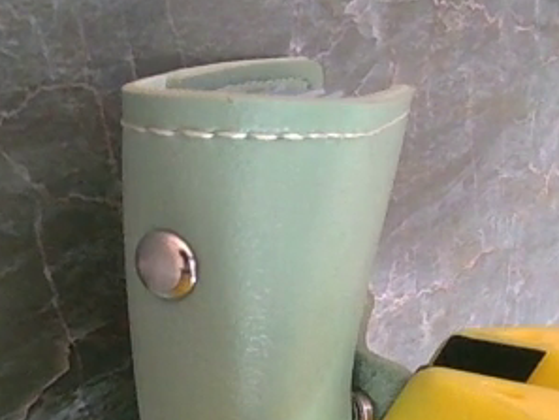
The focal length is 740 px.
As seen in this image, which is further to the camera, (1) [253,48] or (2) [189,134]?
(1) [253,48]

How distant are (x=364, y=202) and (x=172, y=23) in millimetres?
44

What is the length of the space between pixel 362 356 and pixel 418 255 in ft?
0.264

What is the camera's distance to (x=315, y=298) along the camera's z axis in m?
0.081

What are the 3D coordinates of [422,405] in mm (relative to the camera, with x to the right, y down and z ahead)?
(21, 29, 109)

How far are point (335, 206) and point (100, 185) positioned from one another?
4.2 cm

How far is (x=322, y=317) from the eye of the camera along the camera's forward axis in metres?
0.085

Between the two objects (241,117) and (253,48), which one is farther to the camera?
(253,48)

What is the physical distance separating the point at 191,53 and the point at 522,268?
17.3 centimetres

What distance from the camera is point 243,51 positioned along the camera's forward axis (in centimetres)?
12.3

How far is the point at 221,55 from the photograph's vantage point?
11.9 centimetres

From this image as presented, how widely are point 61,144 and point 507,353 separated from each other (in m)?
0.082

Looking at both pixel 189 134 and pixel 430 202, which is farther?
pixel 430 202

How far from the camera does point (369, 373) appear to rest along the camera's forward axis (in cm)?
11.5

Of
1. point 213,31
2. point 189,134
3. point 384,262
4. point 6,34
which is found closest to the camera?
point 189,134

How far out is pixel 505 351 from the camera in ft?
0.426

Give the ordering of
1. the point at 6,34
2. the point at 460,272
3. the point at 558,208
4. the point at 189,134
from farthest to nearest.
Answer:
the point at 558,208, the point at 460,272, the point at 6,34, the point at 189,134

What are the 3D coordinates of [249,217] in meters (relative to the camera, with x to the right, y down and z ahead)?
(-0.003, 0.001, 0.071)

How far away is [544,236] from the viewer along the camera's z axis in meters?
0.263

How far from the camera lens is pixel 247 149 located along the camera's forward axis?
0.069 metres

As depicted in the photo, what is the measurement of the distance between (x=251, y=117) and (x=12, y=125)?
0.039 m

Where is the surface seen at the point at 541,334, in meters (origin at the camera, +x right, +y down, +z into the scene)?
(0.047, 0.023, 0.137)

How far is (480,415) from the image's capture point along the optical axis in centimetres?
10.0
